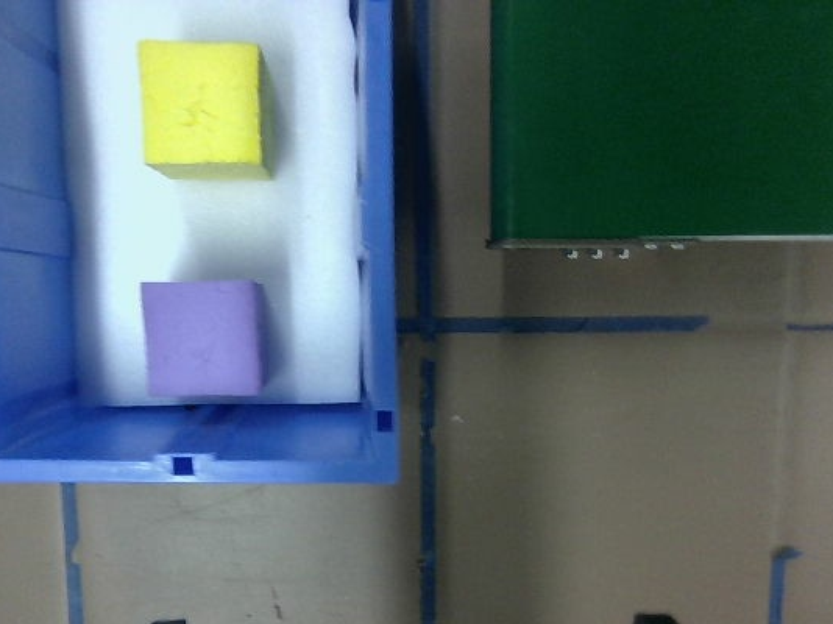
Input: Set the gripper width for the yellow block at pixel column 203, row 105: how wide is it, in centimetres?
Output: About 6.0 centimetres
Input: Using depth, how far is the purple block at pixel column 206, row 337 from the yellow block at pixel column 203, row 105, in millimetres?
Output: About 117 millimetres
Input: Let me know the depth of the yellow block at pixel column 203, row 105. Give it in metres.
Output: About 0.364 metres
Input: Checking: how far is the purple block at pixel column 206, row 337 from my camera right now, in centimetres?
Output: About 37.8 centimetres
